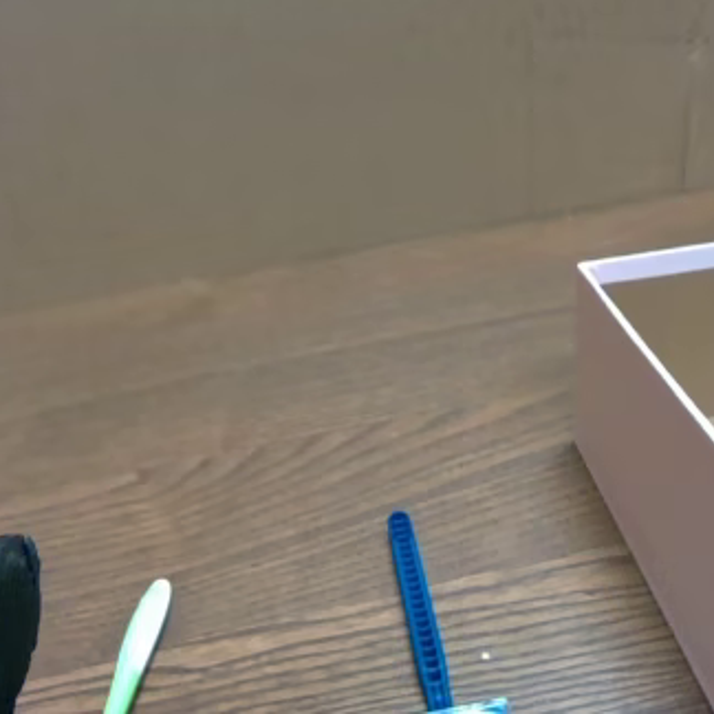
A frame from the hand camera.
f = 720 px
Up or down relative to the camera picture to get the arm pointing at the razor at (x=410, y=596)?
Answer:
Nudge it down.
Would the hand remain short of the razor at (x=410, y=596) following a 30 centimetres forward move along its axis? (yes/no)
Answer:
No.
